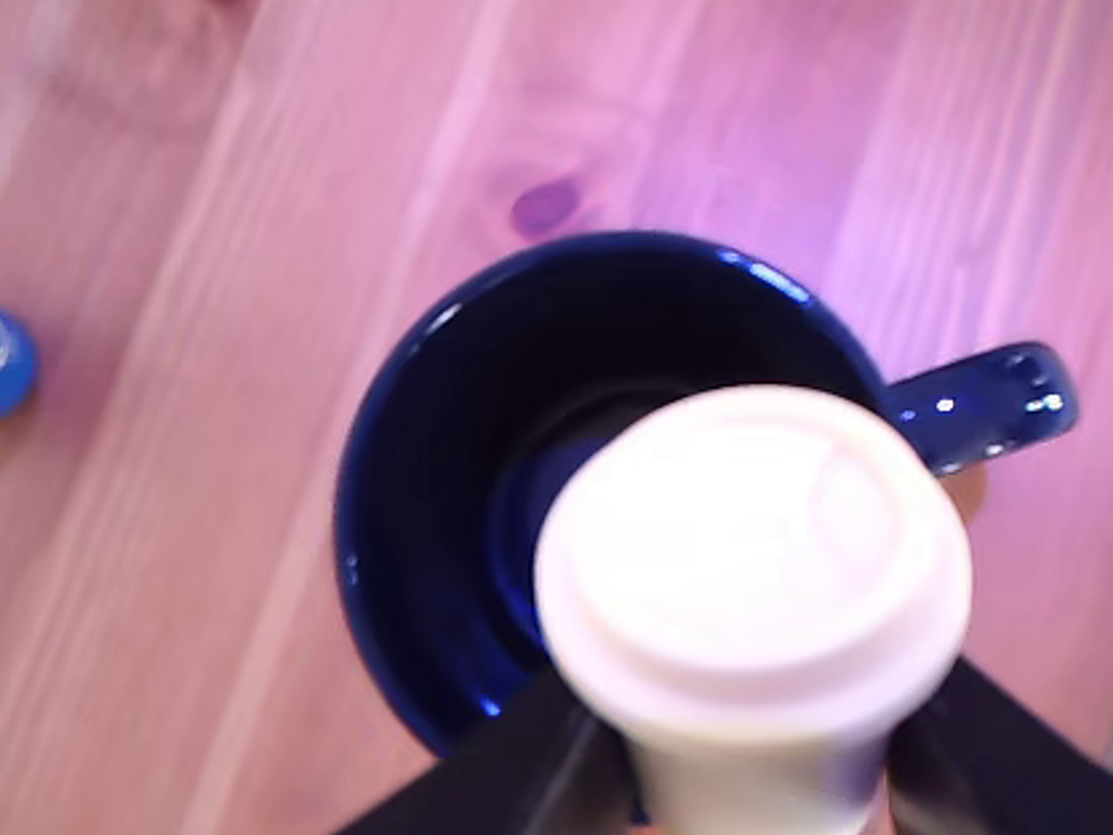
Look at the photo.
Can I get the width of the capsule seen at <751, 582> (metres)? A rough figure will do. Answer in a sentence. The capsule seen at <751, 582> is approximately 0.03 metres in width.
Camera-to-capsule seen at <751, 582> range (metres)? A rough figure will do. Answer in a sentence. Measured from the camera, the capsule seen at <751, 582> is 0.10 metres away.
